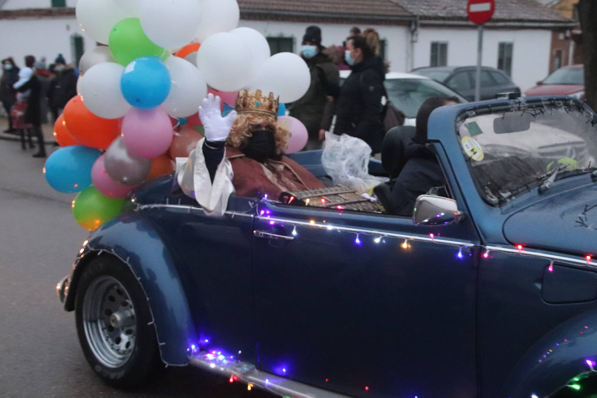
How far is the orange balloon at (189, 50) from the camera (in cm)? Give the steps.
Edges: (175, 56), (200, 43)
Real size: about 18.1 cm
Size in pixels = sqrt((200 - 175)^2 + (56 - 43)^2) = 28 px
Focal length: about 710 px
Distance = focal length * real size / size in pixels = 710 * 18.1 / 28 = 459.0 cm
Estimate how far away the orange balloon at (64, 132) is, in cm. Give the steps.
Edges: (59, 115), (76, 145)
Real size: about 23.0 cm
Size in pixels = sqrt((76 - 59)^2 + (145 - 115)^2) = 34 px
Distance = focal length * real size / size in pixels = 710 * 23.0 / 34 = 480.3 cm
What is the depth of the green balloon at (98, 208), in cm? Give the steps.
Edges: (81, 226), (123, 199)
Real size: about 33.0 cm
Size in pixels = sqrt((123 - 81)^2 + (226 - 199)^2) = 50 px
Distance = focal length * real size / size in pixels = 710 * 33.0 / 50 = 468.6 cm
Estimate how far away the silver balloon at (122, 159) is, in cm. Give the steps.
Edges: (106, 149), (145, 180)
Real size: about 29.9 cm
Size in pixels = sqrt((145 - 106)^2 + (180 - 149)^2) = 50 px
Distance = focal length * real size / size in pixels = 710 * 29.9 / 50 = 424.6 cm
